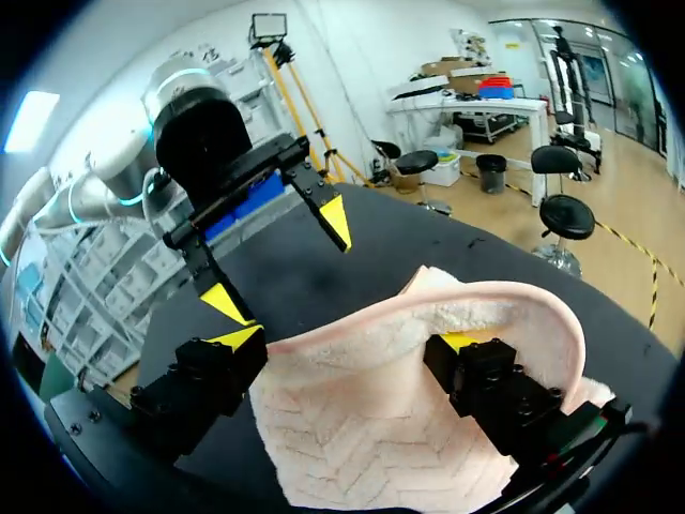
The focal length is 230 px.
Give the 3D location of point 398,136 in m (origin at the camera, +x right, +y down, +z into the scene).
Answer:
(0.536, -1.238, 2.106)

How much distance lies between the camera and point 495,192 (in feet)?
4.639

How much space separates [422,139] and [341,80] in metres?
1.059

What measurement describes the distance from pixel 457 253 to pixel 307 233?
0.914 ft

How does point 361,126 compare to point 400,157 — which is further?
point 361,126

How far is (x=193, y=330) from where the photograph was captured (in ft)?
1.093

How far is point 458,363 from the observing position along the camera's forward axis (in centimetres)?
7.1

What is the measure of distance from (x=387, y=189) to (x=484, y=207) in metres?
0.965

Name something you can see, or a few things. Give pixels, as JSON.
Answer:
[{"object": "towel", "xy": [385, 428]}]

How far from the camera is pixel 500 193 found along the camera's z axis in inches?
55.28

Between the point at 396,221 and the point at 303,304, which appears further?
the point at 396,221

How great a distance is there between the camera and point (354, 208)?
431 mm

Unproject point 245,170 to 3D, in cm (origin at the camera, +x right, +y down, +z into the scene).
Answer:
(-7.8, -6.3, 15.1)

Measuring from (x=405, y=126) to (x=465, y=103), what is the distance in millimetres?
922

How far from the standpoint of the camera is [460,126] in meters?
2.148

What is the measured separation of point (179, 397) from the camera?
0.041 m

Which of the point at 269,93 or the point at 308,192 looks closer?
the point at 308,192

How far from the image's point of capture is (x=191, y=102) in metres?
0.078
